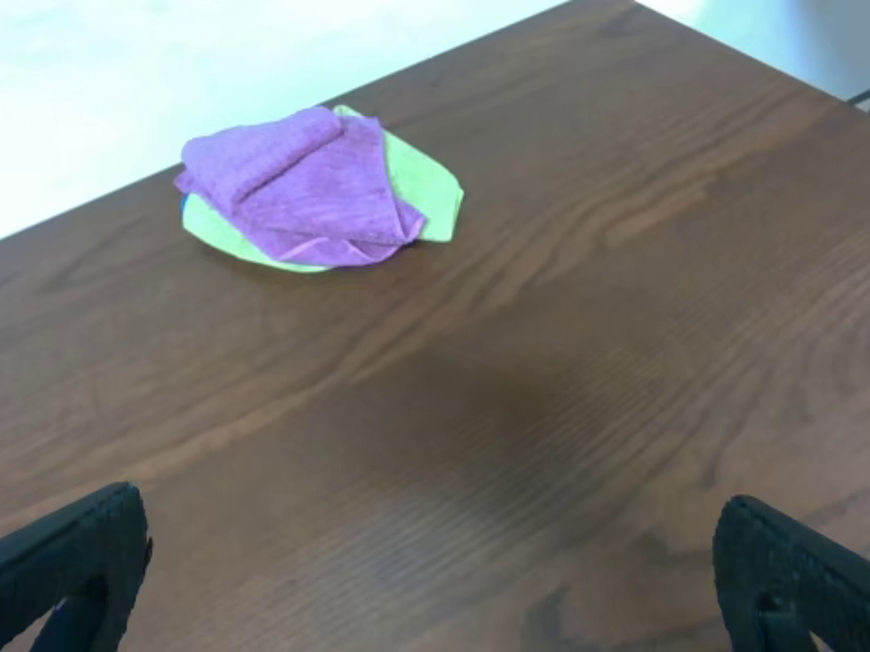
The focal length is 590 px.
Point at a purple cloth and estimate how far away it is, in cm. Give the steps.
Location: (289, 174)
Endpoints: (280, 121), (316, 264)
Size in the image = √((316 − 280)² + (264 − 121)²) = 147 px
Real size ≈ 12.2 cm
Distance = focal length × real size / size in the image = 590 × 12.2 / 147 = 49.0 cm
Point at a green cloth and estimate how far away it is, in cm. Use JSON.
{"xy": [425, 183], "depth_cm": 48.5}
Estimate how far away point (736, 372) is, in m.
0.374
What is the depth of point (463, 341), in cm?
41.9
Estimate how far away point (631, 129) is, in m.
0.537
